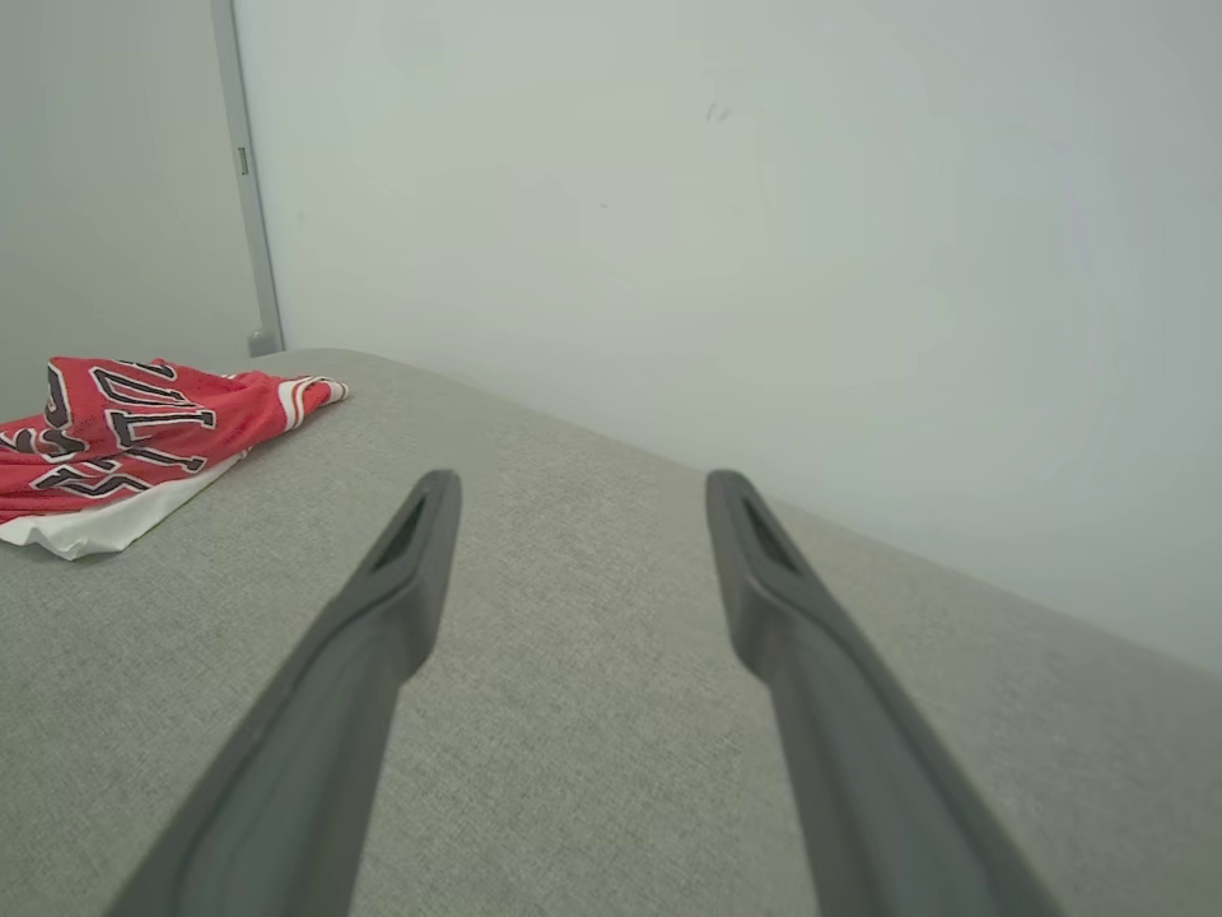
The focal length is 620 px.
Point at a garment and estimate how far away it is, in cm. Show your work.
Position in the image: (70, 445)
Edges: (63, 558), (67, 358)
Size in the image = √((67 - 63)² + (558 - 358)²) = 200 px
Real size ≈ 11.7 cm
Distance = focal length × real size / size in the image = 620 × 11.7 / 200 = 36.3 cm
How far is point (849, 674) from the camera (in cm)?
7.0
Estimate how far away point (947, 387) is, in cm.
50.1
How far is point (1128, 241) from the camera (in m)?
0.407
